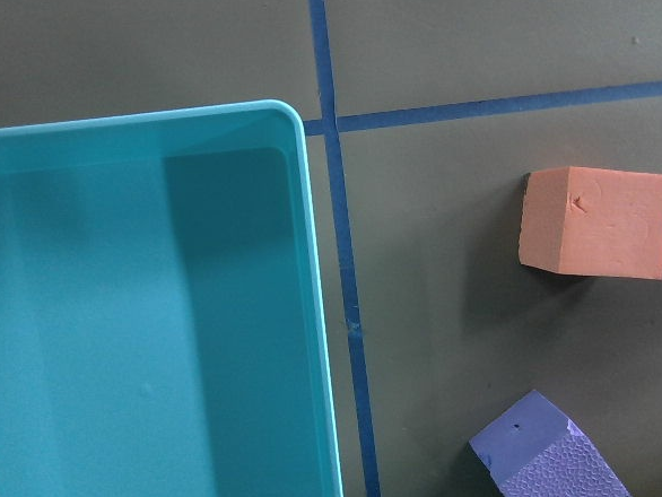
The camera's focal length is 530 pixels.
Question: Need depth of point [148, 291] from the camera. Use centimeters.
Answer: 34 centimetres, roughly.

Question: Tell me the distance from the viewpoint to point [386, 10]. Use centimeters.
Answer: Point [386, 10] sits about 33 centimetres away.

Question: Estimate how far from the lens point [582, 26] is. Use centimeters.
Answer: It's about 34 centimetres away.

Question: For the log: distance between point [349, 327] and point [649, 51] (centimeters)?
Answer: 27 centimetres or so.

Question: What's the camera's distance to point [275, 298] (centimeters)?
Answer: 35 centimetres.

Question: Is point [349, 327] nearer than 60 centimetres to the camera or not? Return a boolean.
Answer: true

